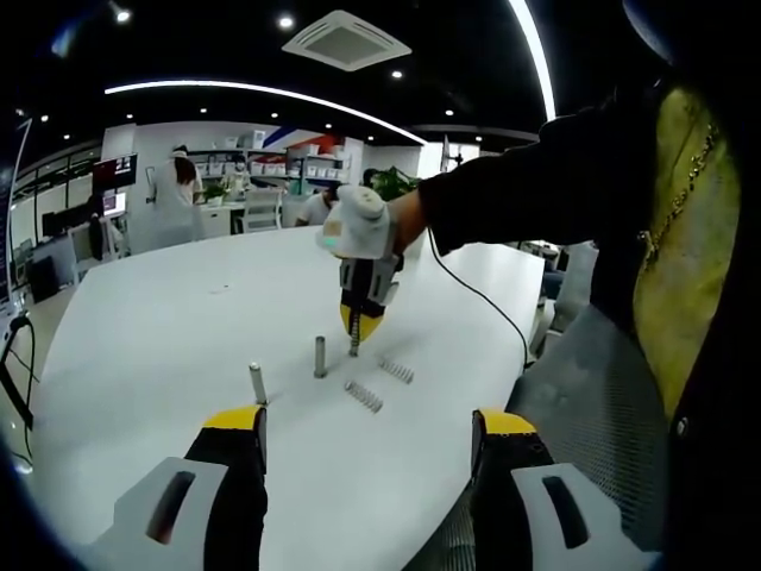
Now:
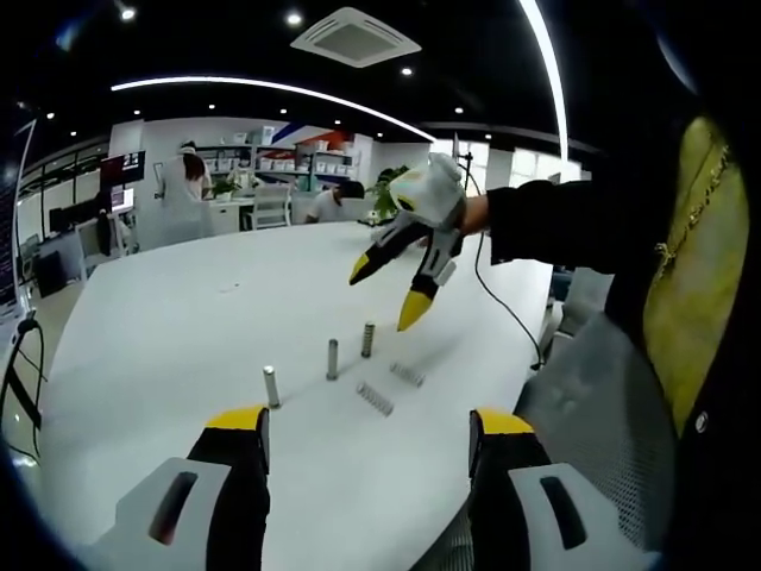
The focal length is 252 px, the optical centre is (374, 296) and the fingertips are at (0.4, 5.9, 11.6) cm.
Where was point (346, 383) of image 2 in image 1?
[334, 380]
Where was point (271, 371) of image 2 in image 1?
[257, 367]
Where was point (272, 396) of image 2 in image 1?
[260, 393]
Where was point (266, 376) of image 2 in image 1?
[252, 372]
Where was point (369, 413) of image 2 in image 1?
[359, 410]
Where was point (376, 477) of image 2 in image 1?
[366, 475]
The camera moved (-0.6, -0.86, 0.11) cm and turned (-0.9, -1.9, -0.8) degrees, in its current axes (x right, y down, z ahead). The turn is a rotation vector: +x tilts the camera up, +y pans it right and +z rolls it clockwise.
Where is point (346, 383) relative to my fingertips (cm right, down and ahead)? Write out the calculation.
Same point in image 1: (334, 380)
Lens distortion: small
Corrected for the turn = (334, 380) rotated by (0.9, 1.9, 0.8) degrees = (342, 375)
Parallax in y = 375 - 383 = -8 px, too small to triangulate
Estimated depth ~ 31.2 cm
Right of the camera ~ -3.7 cm
Down from the camera ~ 11.3 cm
Offset = (right, down, depth) - fingertips = (-3.7, 11.3, 31.2) - (0.4, 5.9, 11.6) = (-4.1, 5.4, 19.6) cm
If I closed now, would that point be between the fingertips? no
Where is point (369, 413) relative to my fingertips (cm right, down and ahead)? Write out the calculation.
Same point in image 1: (359, 410)
Lens distortion: small
Corrected for the turn = (359, 410) rotated by (0.9, 1.9, 0.8) degrees = (366, 405)
Parallax in y = 405 - 413 = -8 px, too small to triangulate
Estimated depth ~ 27.2 cm
Right of the camera ~ -0.6 cm
Down from the camera ~ 13.6 cm
Offset = (right, down, depth) - fingertips = (-0.6, 13.6, 27.2) - (0.4, 5.9, 11.6) = (-1.0, 7.7, 15.6) cm
If I closed now, would that point be between the fingertips? no
